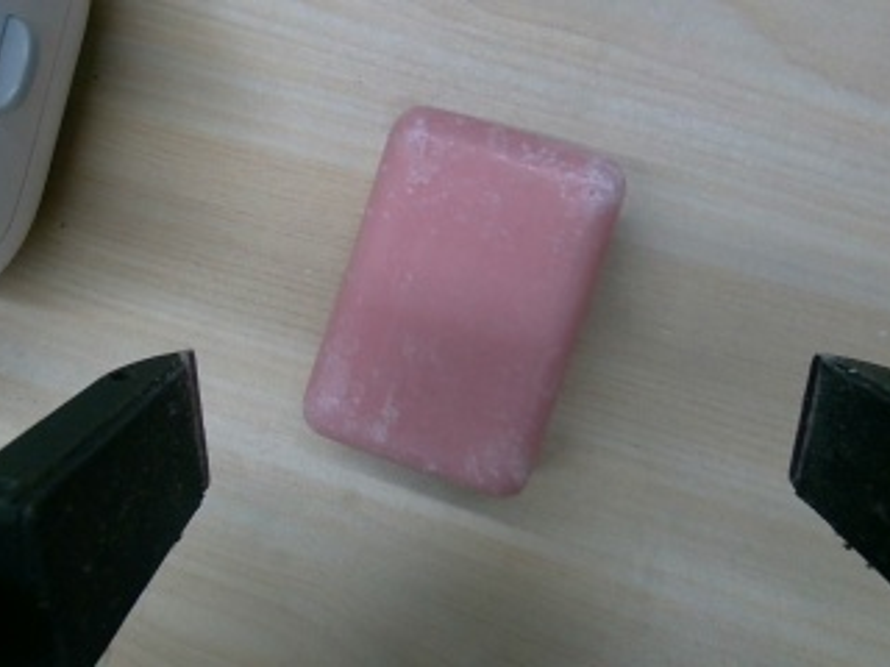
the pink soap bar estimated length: 7.5 cm
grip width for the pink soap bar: 5.0 cm
